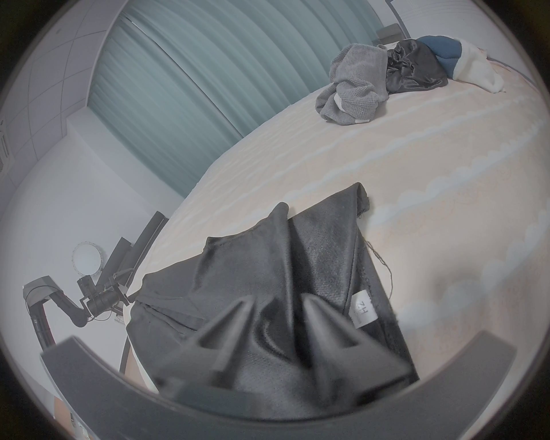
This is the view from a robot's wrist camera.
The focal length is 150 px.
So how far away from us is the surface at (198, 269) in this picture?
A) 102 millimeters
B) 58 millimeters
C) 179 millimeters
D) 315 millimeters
C) 179 millimeters
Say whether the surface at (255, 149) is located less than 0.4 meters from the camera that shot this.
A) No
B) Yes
A) No
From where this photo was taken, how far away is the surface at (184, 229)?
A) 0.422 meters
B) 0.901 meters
A) 0.422 meters
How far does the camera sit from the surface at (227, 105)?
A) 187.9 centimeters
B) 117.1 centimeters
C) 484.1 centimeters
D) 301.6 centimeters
B) 117.1 centimeters
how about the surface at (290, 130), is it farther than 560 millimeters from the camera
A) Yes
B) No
B) No
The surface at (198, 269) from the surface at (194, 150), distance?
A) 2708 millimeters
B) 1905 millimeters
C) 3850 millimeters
B) 1905 millimeters
